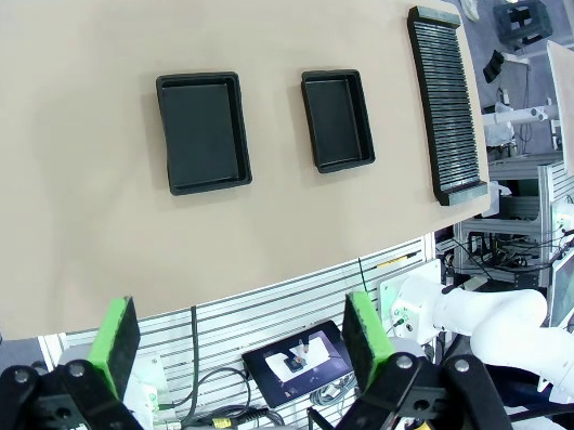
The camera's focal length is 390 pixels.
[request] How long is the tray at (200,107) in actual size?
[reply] 0.189 m
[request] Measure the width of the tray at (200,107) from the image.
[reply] 0.132 m
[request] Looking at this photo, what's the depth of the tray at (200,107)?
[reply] 0.641 m
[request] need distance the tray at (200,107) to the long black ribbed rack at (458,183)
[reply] 0.659 m
